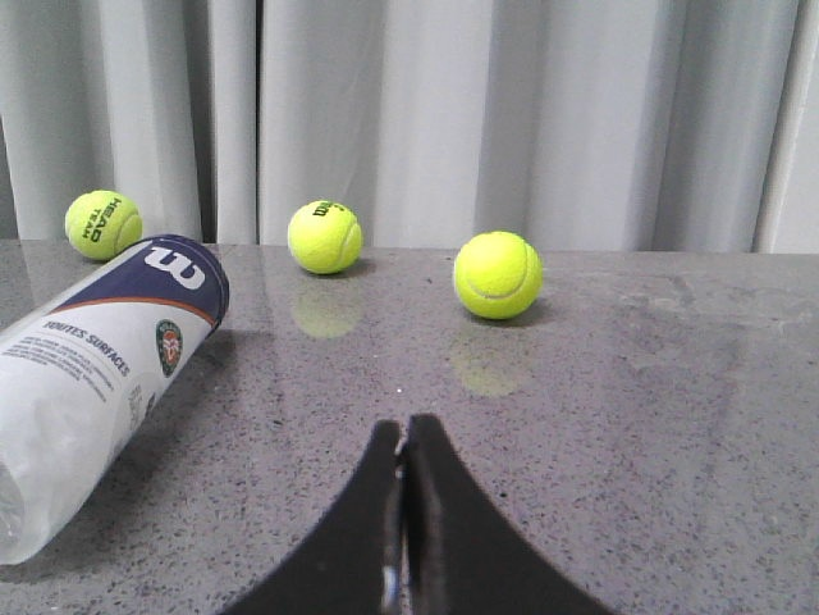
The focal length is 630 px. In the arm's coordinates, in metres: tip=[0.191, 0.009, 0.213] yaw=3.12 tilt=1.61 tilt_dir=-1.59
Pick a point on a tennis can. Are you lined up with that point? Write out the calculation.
Tennis can: pixel (96, 372)
Spot straight below the gripper: below the picture
Gap right in the picture ≈ -0.136 m
Gap up in the picture ≈ 0.137 m
Picture right, in the arm's axes = (cos(yaw), sin(yaw)) = (cos(3.12), sin(3.12)) = (-1.000, 0.022)
Picture up, in the arm's axes = (-sin(yaw), cos(yaw)) = (-0.022, -1.000)
Move = gap right · picture right + gap up · picture up = -0.136 · (-1.000, 0.022) + 0.137 · (-0.022, -1.000) = (0.133, -0.140) m
Goal = tip + move = (0.191, 0.009) + (0.133, -0.140) = (0.324, -0.131) m
Length of the move = √(0.133² + (-0.140)²) = 0.193 m
Lined up (within 0.02 m)? 0.193 ≥ 0.02, so no
